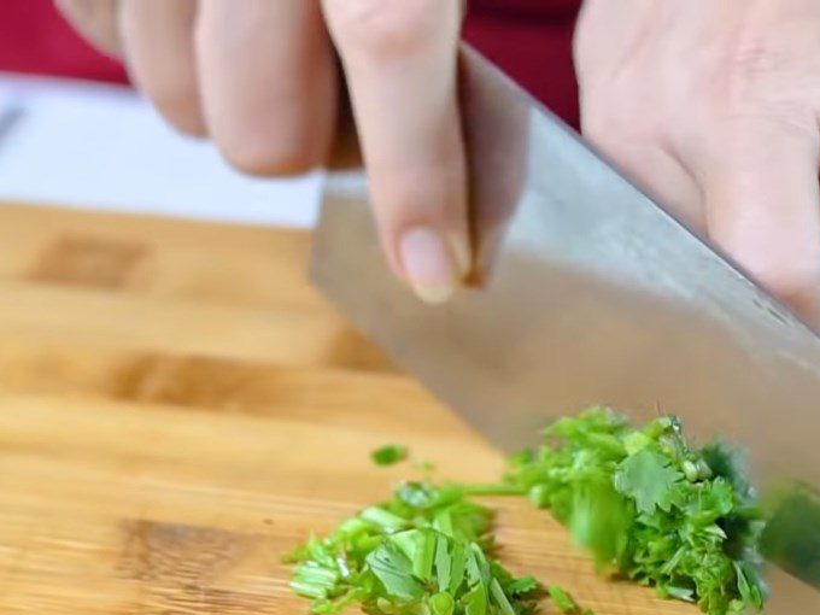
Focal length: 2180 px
### how far is it the green herb pile near (590,496) to the kitchen knife near (649,357)
Answer in a sentence.
distance from the green herb pile near (590,496) to the kitchen knife near (649,357) is roughly 3.4 centimeters

### Report the depth value at pixel (543,192). Answer in a sentence.
Relative to the camera, pixel (543,192) sits at a depth of 51.2 centimeters.

### At what distance from the camera does the green herb pile near (590,496) appear? Answer in a sentence.
The camera depth at the green herb pile near (590,496) is 48.2 centimeters.

